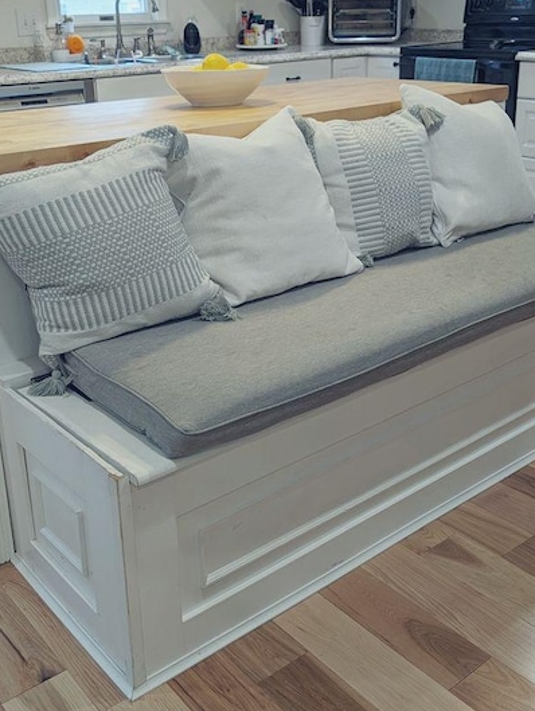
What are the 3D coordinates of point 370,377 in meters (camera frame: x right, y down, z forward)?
(0.21, 0.04, 1.70)

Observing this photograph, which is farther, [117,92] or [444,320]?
[117,92]

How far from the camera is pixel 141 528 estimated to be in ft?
4.73

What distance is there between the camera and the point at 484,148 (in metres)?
2.32

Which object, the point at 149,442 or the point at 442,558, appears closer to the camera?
the point at 149,442

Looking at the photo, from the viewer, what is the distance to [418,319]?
1.82 metres

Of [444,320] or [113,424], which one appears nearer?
[113,424]

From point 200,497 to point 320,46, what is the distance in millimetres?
4477

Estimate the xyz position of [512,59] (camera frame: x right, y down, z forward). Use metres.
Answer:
(1.28, -1.54, 4.24)

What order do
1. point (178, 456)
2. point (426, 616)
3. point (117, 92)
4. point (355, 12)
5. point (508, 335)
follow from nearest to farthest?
point (178, 456) < point (426, 616) < point (508, 335) < point (117, 92) < point (355, 12)

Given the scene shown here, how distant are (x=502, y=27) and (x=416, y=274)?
347 cm

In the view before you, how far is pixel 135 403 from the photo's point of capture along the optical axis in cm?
150

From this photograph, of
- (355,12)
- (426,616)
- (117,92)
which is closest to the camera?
(426,616)

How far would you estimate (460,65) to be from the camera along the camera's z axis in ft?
14.8

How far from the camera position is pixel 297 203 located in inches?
75.5

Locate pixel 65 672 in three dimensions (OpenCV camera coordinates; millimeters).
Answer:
(-383, 597, 1611)

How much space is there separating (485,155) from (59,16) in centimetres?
304

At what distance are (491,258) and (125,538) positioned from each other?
49.7 inches

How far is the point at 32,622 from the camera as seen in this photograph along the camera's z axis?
174 centimetres

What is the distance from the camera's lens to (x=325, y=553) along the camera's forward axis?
1.83 meters

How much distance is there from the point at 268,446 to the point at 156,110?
3.69ft

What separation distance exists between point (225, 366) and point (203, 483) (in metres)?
0.22

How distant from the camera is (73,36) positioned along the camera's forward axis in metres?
4.37
